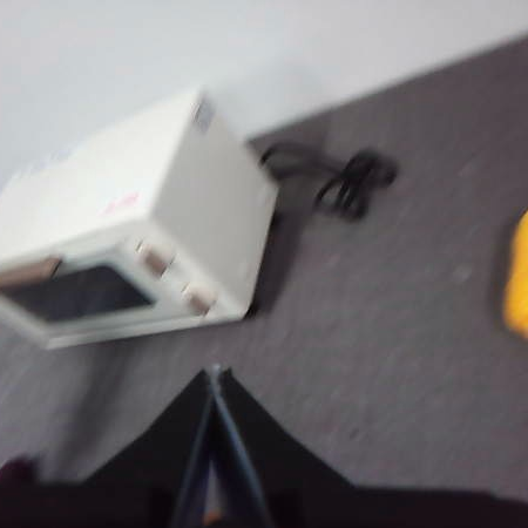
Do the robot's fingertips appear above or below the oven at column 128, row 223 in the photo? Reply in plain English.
In the photo, the robot's fingertips are below the oven at column 128, row 223.
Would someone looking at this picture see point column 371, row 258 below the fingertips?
No.
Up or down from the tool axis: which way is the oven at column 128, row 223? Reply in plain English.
The gripper should go down.
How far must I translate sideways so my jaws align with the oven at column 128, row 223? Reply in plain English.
8.2 cm left.
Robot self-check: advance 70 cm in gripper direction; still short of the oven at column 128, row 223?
No.
